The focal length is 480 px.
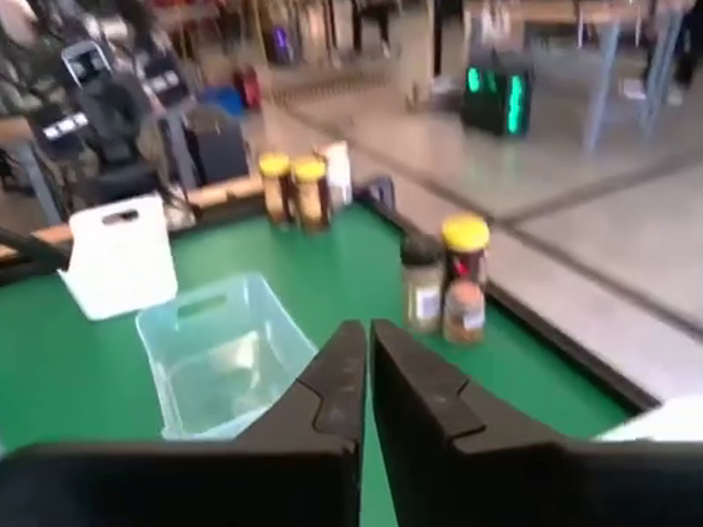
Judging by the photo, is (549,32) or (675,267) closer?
(675,267)

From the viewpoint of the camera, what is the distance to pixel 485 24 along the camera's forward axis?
3.91m

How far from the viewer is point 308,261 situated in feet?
2.28

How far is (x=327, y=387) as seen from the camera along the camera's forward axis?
7.0cm

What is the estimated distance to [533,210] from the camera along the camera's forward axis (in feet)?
8.88

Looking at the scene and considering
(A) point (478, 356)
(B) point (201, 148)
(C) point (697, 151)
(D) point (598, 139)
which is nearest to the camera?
(A) point (478, 356)

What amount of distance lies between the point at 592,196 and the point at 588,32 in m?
1.46

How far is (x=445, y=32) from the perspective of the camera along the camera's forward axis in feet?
15.66

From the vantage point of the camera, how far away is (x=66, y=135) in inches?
20.79

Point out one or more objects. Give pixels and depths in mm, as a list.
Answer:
- far-middle jars (445,278): 524 mm

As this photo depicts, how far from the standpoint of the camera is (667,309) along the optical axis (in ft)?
6.22

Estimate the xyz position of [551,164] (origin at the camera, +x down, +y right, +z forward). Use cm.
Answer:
(-66.0, 132.5, 325.2)

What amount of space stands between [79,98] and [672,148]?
3768mm

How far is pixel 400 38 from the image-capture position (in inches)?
212.81

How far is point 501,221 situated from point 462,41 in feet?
9.75

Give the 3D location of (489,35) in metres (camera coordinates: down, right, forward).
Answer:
(-1.861, 1.123, 3.940)

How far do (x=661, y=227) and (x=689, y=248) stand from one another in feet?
0.67

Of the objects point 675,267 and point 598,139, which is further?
point 598,139
